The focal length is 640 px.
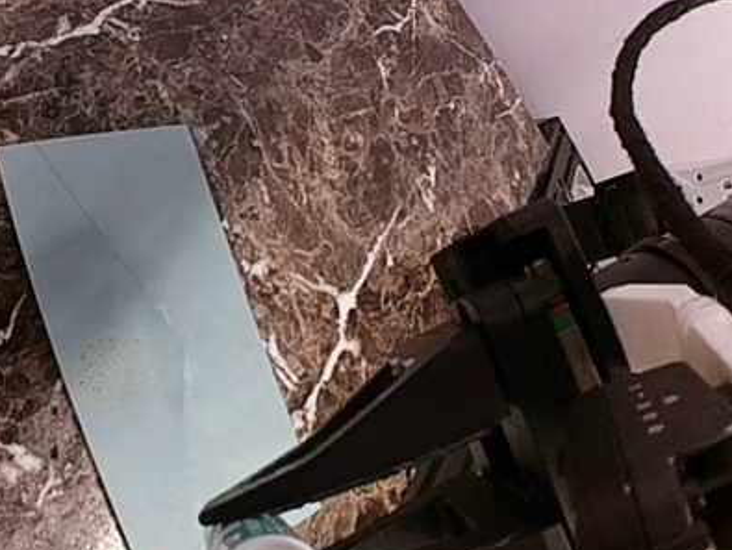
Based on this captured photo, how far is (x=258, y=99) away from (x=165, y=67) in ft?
0.22

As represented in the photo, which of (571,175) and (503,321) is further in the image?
(571,175)

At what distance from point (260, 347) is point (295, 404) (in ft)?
0.12

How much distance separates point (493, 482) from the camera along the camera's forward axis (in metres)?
0.17

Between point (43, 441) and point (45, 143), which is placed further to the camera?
point (45, 143)

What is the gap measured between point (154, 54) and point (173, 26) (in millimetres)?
28

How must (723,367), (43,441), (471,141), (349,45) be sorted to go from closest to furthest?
1. (723,367)
2. (43,441)
3. (349,45)
4. (471,141)

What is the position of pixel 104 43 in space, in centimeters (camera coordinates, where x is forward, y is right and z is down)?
(29.9, -13.4, -12.3)

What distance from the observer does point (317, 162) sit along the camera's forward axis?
40.0 centimetres

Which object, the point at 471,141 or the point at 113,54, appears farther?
the point at 471,141

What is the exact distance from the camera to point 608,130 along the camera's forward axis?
2.482 ft

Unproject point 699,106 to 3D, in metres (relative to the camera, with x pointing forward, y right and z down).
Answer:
(0.697, 0.415, -0.203)

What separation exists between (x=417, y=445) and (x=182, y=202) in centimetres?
22.0

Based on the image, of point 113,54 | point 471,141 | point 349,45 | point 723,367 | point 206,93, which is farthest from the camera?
point 471,141

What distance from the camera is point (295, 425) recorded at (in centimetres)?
33.3

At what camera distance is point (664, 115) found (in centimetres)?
72.3

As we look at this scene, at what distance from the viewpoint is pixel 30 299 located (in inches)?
9.49

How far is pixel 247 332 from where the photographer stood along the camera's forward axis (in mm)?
323

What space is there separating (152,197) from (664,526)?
0.935ft

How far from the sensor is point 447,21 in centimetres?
60.4

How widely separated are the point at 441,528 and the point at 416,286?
292 millimetres

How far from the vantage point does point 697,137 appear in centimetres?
72.6

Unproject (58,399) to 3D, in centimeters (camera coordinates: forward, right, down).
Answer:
(24.0, -12.7, 5.2)
